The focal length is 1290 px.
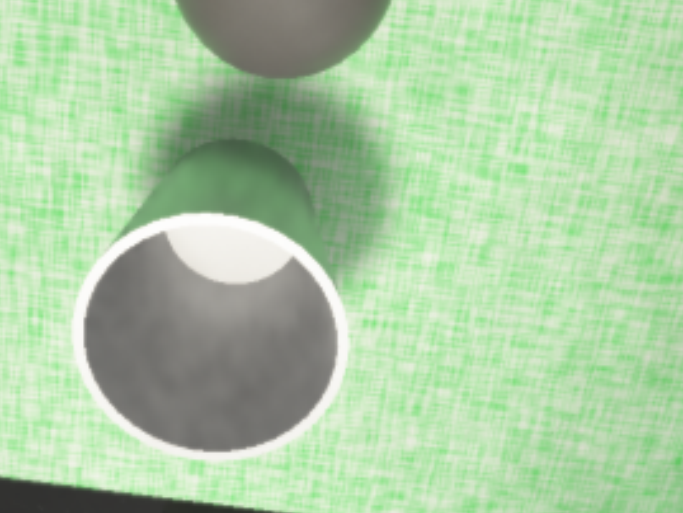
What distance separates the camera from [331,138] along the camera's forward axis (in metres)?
0.44

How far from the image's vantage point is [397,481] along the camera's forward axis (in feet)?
1.62

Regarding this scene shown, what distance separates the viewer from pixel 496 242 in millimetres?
455

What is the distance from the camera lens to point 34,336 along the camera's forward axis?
1.537ft

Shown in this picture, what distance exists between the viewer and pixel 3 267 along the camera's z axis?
458 millimetres

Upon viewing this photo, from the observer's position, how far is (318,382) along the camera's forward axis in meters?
0.38

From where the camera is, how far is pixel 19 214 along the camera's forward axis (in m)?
0.45
